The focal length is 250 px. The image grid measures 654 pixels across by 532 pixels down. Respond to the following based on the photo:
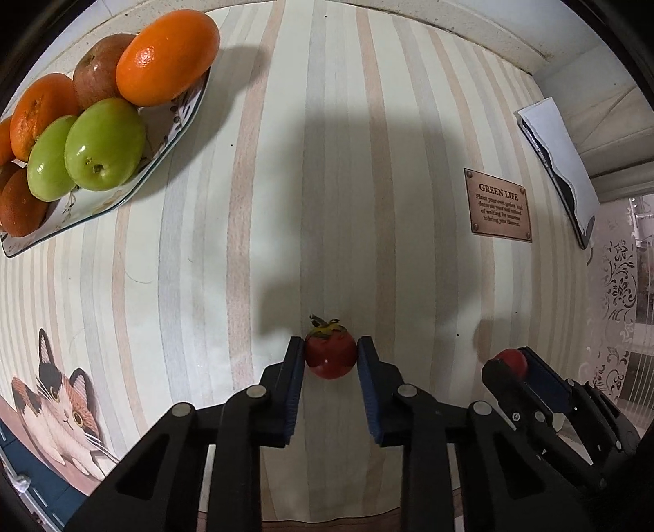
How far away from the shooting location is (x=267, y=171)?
132 millimetres

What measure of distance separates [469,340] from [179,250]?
0.630ft

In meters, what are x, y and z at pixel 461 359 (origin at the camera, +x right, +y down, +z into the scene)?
(0.091, 0.056, 0.147)

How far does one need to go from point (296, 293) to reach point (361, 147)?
97mm

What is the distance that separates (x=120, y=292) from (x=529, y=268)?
0.30 m

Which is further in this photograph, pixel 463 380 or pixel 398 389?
pixel 463 380

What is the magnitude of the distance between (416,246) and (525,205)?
122mm

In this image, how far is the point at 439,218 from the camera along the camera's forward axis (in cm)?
14.5

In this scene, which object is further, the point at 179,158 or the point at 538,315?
the point at 538,315

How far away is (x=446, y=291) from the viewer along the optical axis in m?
0.14

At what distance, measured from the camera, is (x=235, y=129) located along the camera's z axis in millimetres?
129

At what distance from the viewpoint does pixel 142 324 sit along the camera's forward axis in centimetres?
12.1

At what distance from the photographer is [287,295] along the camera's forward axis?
0.13 meters

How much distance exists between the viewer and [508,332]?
0.504ft

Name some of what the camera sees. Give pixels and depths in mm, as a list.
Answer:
- fruit plate [179, 122]: 105 mm
- striped bench [254, 229]: 131 mm

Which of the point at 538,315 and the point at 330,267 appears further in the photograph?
the point at 538,315

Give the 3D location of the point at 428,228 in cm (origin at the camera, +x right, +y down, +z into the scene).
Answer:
(6.1, -3.0, 14.4)

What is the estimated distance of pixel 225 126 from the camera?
128mm
